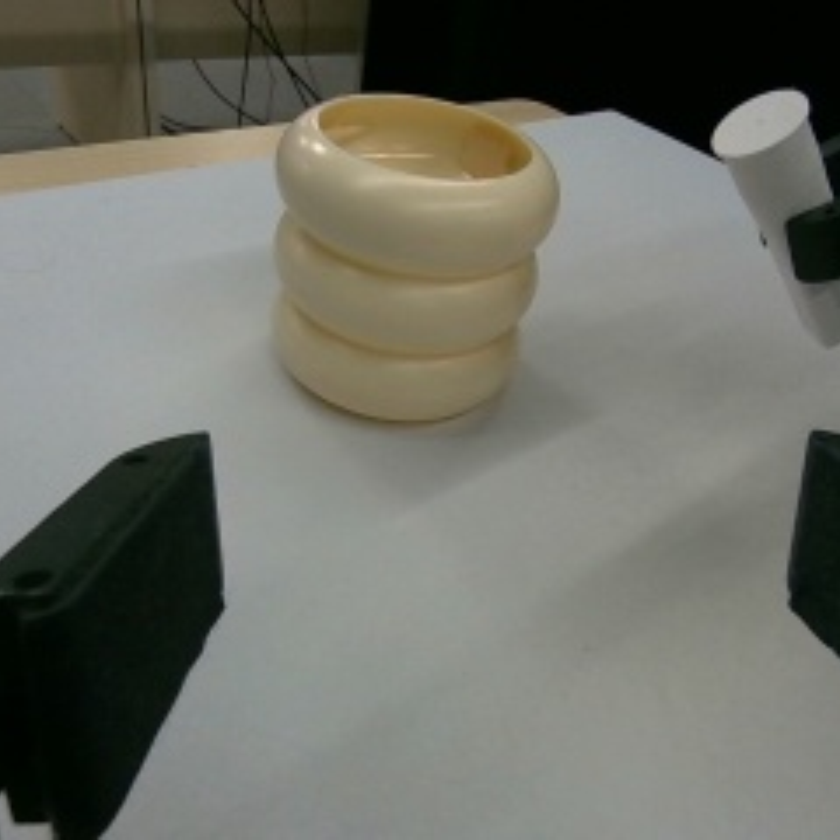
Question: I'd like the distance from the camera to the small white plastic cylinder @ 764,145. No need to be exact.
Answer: It's about 8 inches away.

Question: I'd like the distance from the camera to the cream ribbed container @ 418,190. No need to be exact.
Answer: It's about 10 inches away.

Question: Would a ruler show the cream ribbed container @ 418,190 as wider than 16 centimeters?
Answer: no

